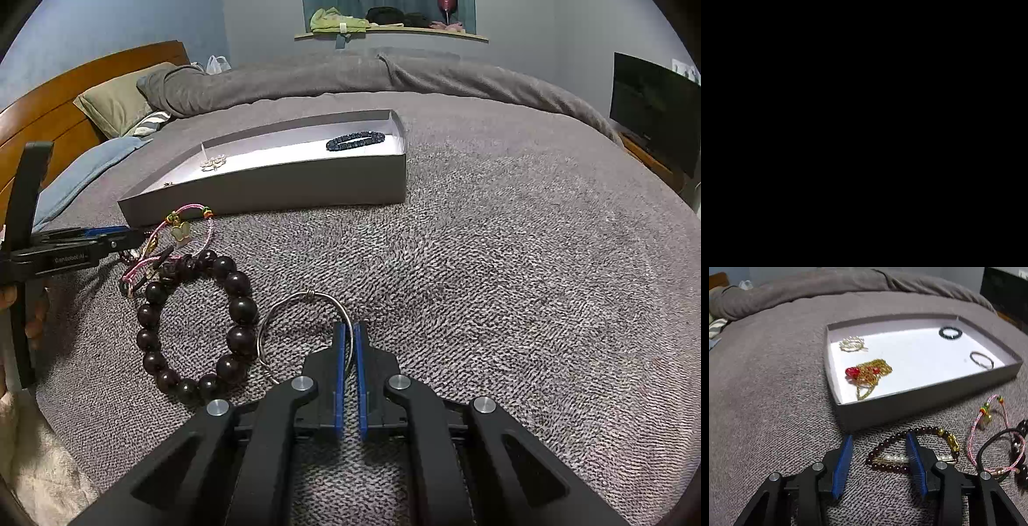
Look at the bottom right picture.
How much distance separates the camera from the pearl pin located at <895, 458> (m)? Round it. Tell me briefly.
Close to 0.11m.

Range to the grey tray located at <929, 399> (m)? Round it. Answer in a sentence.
It's about 0.12m away.

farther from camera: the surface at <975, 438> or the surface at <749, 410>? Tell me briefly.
Looks like the surface at <749, 410>.

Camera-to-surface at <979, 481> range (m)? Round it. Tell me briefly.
About 0.05m from the camera.

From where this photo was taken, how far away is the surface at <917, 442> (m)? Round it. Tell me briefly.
0.10m from the camera.

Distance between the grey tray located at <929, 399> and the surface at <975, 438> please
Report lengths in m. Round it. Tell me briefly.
Roughly 0.06m in a straight line.

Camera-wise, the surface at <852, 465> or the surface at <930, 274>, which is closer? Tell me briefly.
Closer: the surface at <852, 465>

